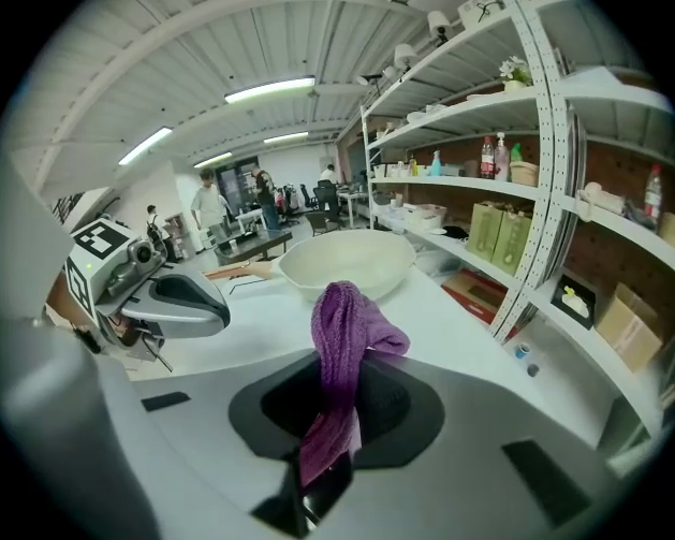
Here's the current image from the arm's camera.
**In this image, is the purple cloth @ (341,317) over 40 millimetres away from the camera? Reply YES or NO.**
YES.

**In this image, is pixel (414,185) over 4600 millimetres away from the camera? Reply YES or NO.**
NO.

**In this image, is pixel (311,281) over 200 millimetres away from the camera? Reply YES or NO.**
YES.

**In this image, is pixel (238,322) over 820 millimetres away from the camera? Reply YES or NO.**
NO.

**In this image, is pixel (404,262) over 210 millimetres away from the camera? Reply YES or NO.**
YES.

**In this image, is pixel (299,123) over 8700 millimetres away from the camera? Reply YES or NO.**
NO.

